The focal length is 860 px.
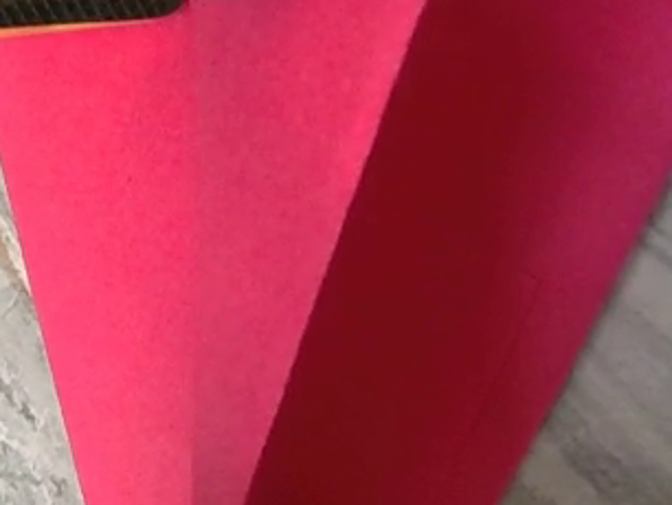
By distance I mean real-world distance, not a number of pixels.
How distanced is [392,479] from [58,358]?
0.154 feet

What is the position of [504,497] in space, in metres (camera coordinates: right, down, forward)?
(0.016, 0.023, 0.085)

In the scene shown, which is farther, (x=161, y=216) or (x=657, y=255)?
(x=161, y=216)

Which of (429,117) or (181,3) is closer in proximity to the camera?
(429,117)

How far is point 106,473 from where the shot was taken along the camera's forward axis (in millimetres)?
103

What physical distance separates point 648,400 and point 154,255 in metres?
0.05

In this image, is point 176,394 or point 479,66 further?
point 176,394

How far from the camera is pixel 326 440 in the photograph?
0.09 metres

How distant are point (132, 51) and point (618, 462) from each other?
0.07 meters

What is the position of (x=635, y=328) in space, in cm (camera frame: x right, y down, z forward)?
(2.6, 0.7, 8.0)

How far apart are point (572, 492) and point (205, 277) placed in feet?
0.14

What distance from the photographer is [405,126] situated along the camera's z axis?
0.07 metres

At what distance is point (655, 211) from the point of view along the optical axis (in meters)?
0.08

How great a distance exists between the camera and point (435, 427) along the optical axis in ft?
0.27

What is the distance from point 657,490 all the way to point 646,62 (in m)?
0.04

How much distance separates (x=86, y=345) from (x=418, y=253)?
47 millimetres

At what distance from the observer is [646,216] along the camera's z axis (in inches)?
3.09

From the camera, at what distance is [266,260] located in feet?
0.28

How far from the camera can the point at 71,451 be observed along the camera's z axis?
0.11m

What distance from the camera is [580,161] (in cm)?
7.7

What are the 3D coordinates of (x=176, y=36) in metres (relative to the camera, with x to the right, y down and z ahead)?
(-0.019, -0.025, 0.099)
